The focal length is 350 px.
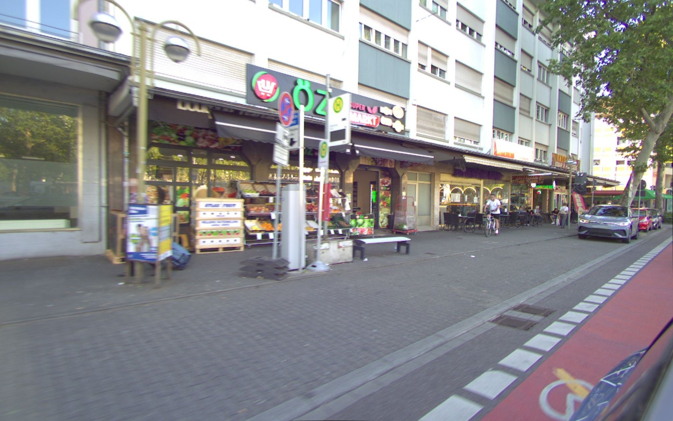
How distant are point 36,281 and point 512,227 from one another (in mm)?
19453

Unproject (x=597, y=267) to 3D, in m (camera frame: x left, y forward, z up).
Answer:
(-6.67, 8.73, -1.46)

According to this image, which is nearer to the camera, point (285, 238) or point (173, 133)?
point (285, 238)

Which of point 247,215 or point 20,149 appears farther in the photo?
point 20,149

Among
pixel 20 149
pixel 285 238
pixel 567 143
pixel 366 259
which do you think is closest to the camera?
pixel 285 238

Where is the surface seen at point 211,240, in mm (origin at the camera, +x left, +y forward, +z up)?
(3006, 8714, -820)

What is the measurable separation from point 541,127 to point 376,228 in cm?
1814

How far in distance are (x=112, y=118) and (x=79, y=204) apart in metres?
1.97

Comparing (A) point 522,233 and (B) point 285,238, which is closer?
(B) point 285,238

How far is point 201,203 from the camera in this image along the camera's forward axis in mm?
8504

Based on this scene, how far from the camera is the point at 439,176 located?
16.9 m

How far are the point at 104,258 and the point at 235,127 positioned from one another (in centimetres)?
389

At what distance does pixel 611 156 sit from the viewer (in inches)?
2013

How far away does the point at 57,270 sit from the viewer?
20.1ft

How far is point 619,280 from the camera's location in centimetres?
704

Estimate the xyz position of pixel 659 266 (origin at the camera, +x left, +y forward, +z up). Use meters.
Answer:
(-8.28, 8.79, -1.45)

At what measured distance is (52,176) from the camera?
24.1 feet

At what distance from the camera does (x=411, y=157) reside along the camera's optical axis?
459 inches

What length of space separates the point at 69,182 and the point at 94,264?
2.09 meters

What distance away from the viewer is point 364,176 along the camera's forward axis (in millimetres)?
16630

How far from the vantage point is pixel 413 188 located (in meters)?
15.8

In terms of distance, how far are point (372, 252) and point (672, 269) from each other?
7130mm

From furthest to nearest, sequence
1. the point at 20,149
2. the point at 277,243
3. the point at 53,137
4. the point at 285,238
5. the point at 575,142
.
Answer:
the point at 575,142 → the point at 20,149 → the point at 53,137 → the point at 285,238 → the point at 277,243
